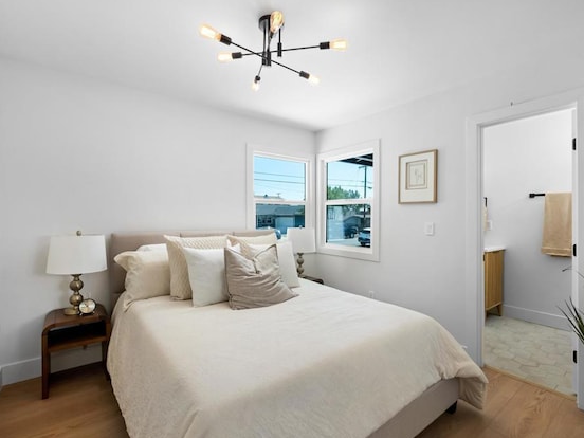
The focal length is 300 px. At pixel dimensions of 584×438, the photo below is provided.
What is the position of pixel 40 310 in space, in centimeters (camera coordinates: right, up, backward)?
(-200, -73, -250)

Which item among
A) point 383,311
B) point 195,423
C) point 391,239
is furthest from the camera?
point 391,239

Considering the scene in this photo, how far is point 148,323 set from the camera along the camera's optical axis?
6.04 feet

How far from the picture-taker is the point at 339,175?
13.3 feet

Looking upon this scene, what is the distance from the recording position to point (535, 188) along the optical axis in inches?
140

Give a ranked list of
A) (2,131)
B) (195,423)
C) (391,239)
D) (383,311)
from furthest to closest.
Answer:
(391,239) → (2,131) → (383,311) → (195,423)

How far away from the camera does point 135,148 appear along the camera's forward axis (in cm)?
288

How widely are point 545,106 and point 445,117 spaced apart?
2.48 ft

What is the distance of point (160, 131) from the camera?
9.86 ft

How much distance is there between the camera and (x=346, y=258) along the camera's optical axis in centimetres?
376

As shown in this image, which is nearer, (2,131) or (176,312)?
(176,312)

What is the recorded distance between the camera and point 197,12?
5.85ft

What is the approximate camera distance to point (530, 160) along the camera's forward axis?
3589 mm

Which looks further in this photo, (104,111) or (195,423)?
(104,111)

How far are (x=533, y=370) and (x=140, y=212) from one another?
3.74m

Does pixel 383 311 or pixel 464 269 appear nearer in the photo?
pixel 383 311

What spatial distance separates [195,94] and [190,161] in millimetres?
655

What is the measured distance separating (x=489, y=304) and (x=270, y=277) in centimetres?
287

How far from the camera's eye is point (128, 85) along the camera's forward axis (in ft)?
9.19

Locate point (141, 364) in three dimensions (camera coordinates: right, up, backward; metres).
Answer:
(-0.77, -0.75, -1.59)

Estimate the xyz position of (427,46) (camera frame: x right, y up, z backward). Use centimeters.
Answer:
(95, 120, -206)

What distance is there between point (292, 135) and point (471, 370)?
3.18 m

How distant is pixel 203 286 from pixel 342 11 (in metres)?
1.97
